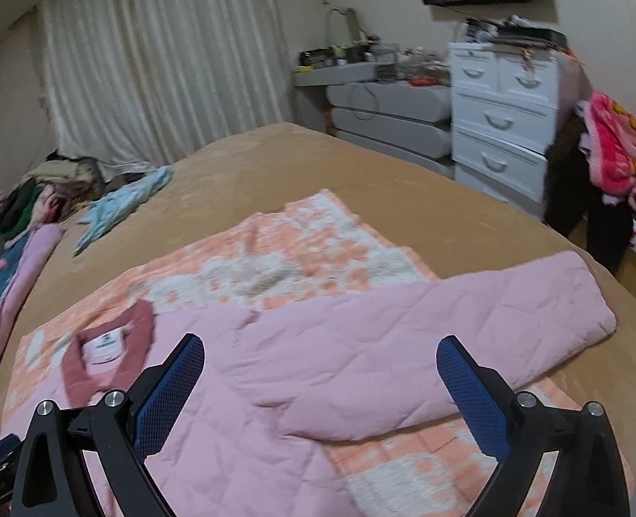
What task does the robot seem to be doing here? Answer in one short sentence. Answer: It seems to be handling or folding a garment laid out on a bed.
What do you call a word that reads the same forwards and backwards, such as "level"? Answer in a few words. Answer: A palindrome
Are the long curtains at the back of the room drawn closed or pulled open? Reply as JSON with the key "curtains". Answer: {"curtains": "closed"}
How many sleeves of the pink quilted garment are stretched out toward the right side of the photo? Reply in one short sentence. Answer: One sleeve is stretched out toward the right.
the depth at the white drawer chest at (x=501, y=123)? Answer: It's roughly 0.894 meters from the lens.
